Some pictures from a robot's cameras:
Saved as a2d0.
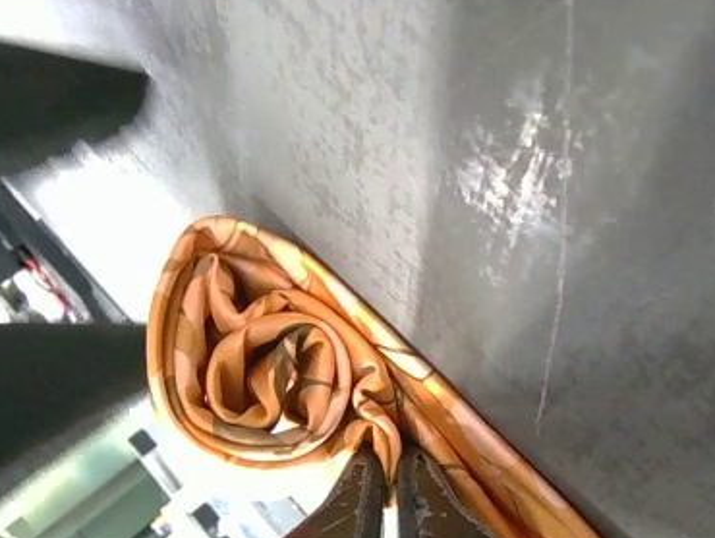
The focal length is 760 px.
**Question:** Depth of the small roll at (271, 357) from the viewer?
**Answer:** 14.0 cm.

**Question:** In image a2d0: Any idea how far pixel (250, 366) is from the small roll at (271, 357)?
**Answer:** 0.6 cm.

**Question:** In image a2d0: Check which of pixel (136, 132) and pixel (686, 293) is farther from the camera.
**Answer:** Pixel (136, 132).

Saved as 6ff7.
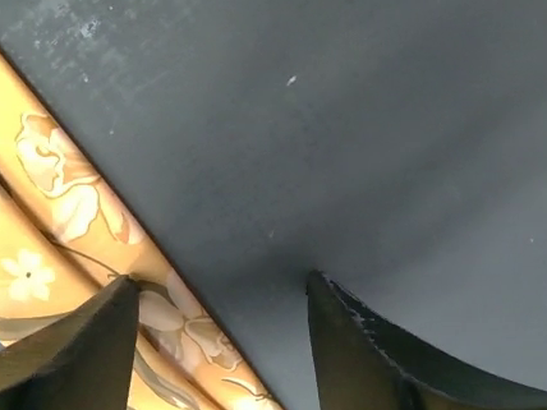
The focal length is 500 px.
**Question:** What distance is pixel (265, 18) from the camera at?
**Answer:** 12.2 cm.

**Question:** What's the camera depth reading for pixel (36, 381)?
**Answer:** 7.1 cm.

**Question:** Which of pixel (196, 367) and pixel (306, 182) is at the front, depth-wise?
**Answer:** Pixel (306, 182).

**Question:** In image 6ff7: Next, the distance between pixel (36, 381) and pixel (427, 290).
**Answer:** 11.7 cm.

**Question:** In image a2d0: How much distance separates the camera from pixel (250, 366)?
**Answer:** 14.3 cm.

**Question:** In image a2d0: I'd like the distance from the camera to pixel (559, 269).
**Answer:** 7.8 cm.

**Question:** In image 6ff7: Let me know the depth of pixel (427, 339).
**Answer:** 16.2 cm.

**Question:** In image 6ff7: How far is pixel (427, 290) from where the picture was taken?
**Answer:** 15.5 cm.

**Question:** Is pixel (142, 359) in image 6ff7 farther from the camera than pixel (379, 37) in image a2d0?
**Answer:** Yes.

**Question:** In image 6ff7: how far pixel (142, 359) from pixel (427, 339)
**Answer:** 9.1 cm.

